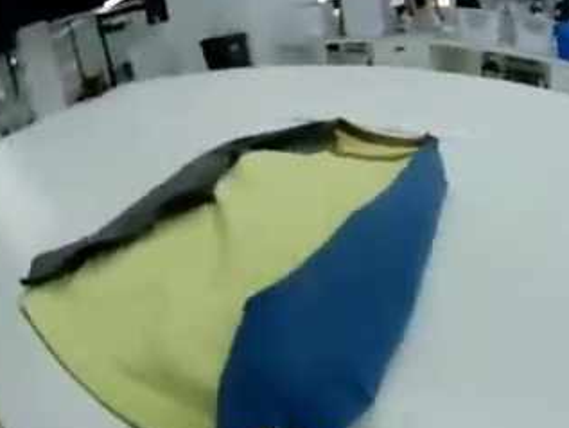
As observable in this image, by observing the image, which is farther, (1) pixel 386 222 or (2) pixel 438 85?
(2) pixel 438 85

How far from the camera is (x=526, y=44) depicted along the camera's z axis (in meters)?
1.831

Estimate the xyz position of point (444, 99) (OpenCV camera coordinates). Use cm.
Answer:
(31.9, -23.9, 70.2)

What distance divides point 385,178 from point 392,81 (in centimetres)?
60.2

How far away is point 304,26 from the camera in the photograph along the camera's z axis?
2679 millimetres

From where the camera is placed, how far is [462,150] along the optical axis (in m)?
0.454

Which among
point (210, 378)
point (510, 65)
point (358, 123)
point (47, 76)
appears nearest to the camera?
point (210, 378)

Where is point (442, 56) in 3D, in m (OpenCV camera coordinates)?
(1.083, -1.128, 2.344)

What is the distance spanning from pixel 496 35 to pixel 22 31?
7035 millimetres

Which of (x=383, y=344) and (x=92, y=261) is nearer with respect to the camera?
(x=383, y=344)

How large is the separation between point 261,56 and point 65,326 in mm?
3000

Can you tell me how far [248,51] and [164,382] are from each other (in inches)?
119.01

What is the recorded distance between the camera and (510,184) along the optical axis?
1.189 feet

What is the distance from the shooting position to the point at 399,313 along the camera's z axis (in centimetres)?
20.6

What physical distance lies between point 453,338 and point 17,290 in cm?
38.7

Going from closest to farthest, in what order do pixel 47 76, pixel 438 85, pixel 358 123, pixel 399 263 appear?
1. pixel 399 263
2. pixel 358 123
3. pixel 438 85
4. pixel 47 76

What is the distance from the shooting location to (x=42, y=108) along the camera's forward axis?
5.768 metres

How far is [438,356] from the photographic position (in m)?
0.191

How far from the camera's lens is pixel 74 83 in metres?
6.150

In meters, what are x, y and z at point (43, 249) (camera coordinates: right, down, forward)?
(-0.277, 0.031, 0.376)

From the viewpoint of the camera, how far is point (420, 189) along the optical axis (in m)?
0.328

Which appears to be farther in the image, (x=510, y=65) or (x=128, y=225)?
(x=510, y=65)

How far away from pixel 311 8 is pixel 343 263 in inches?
111.25
